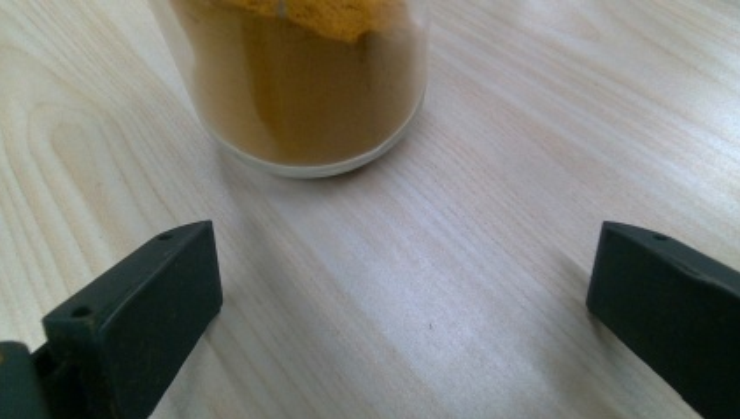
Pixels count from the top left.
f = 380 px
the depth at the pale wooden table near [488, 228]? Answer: 5.6 in
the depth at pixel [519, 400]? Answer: 4.6 in
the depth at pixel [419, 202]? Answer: 5.8 in
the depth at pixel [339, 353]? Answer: 4.8 in
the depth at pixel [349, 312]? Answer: 5.0 in
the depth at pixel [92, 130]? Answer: 6.3 in
